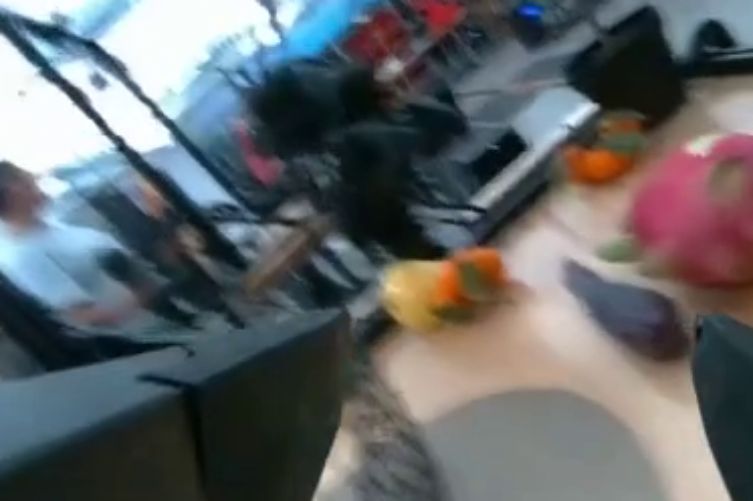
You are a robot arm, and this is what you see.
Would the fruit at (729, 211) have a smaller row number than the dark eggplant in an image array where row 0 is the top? yes
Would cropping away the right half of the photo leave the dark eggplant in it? no
